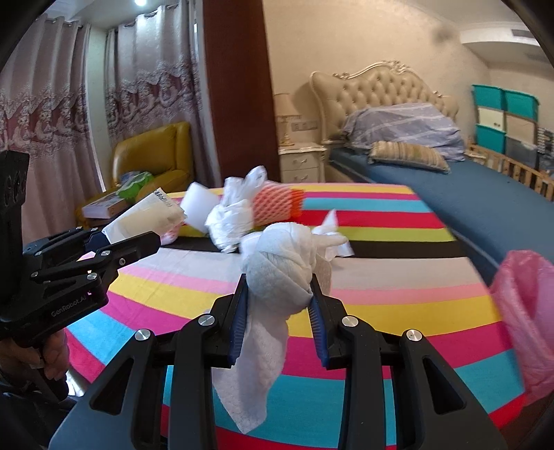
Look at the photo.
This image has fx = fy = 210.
<question>what is distance of point (340, 201) to the camera</question>
<answer>1.5 feet</answer>
<question>i need the depth for the wadded white tissue near (277, 277)</question>
<answer>0.3 feet</answer>
<question>Figure out the depth difference between point (159, 178) and the closer point (287, 254)</question>
<answer>3.9 feet</answer>
<question>Is distance camera to point (205, 143) smaller than 3 feet?</question>
<answer>no</answer>
